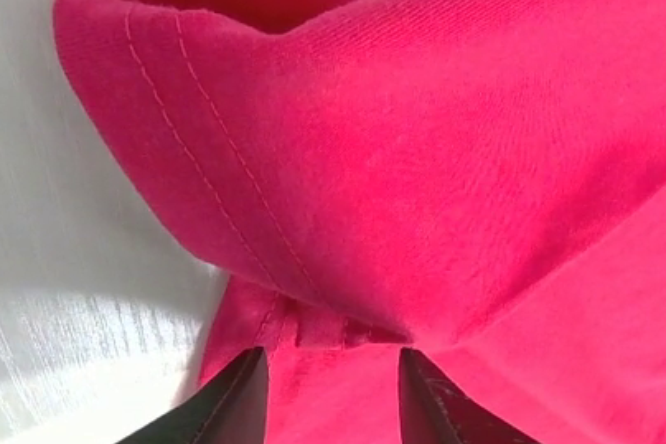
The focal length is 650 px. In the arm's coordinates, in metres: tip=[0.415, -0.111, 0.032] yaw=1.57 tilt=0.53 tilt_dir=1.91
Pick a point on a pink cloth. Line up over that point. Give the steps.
Pink cloth: pixel (561, 170)
Where the gripper would land: (317, 345)
Gap right in the picture ~ 0.068 m
Gap up in the picture ~ 0.027 m
Picture right, in the arm's axes = (cos(yaw), sin(yaw)) = (cos(1.57), sin(1.57)) = (0.001, 1.000)
Picture up, in the arm's axes = (-sin(yaw), cos(yaw)) = (-1.000, 0.001)
Move = gap right * picture right + gap up * picture up = 0.068 * (0.001, 1.000) + 0.027 * (-1.000, 0.001) = (-0.027, 0.068) m
Goal = tip + move = (0.415, -0.111) + (-0.027, 0.068) = (0.388, -0.043) m
Distance to move = sqrt((-0.027)**2 + 0.068**2) = 0.073 m
Lined up before the move (within 0.02 m)? 0.073 >= 0.02, so no
